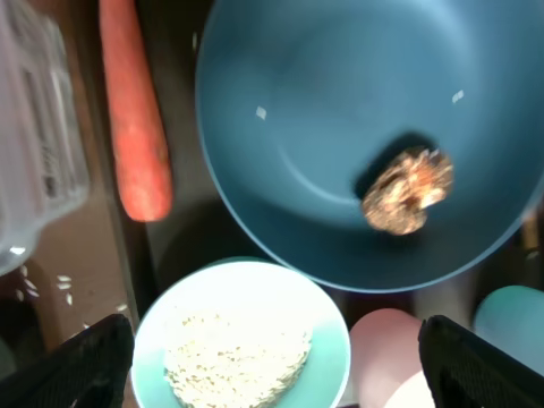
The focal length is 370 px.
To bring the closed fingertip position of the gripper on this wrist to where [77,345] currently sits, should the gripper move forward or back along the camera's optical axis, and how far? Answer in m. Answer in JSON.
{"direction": "back", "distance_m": 0.021}

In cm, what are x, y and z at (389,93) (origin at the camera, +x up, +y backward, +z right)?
(7.0, -23.2, 7.5)

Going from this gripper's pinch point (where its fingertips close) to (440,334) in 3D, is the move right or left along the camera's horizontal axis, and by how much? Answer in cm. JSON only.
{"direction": "right", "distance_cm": 3.9}

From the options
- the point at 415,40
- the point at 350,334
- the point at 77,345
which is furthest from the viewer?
the point at 350,334

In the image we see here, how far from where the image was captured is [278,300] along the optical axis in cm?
21.9

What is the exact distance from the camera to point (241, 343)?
234mm

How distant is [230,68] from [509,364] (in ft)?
0.59

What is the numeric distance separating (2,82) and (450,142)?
24.2 cm

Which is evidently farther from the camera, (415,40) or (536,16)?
(415,40)

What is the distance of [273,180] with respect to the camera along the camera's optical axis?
9.01 inches

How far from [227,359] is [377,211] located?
13.1 centimetres

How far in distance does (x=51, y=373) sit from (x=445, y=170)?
22.4 cm

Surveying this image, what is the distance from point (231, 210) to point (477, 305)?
0.20 metres

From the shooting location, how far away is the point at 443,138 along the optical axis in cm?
24.1

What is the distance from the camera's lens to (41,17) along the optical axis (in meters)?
0.20

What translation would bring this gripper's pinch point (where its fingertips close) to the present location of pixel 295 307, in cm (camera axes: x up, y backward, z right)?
(-2.8, -12.4, 1.3)

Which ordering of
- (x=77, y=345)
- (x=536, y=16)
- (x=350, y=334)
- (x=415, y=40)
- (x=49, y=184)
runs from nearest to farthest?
1. (x=77, y=345)
2. (x=49, y=184)
3. (x=536, y=16)
4. (x=415, y=40)
5. (x=350, y=334)

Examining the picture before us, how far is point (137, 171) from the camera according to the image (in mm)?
198

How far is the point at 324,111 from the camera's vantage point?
0.752 feet

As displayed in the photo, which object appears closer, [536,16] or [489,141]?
[536,16]

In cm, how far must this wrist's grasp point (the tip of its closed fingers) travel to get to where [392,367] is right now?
12.0

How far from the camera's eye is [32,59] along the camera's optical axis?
0.17m

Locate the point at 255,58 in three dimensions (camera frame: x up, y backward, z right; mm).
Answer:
(83, -210, -9)

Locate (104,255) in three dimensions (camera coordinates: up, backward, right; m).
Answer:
(-0.032, -0.229, -0.104)

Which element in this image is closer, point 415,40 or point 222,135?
point 222,135

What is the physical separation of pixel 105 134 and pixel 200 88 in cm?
7.8

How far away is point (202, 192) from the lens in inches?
9.00
